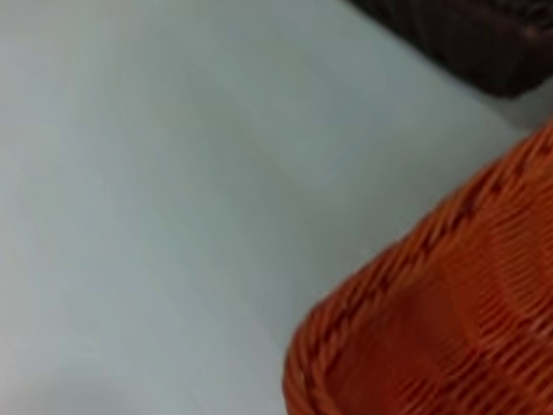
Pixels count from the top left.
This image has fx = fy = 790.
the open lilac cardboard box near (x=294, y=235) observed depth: not visible
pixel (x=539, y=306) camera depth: 13.1 inches
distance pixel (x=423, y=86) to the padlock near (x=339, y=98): no padlock visible
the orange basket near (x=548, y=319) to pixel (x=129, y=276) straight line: 7.4 inches
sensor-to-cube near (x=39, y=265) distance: not in view
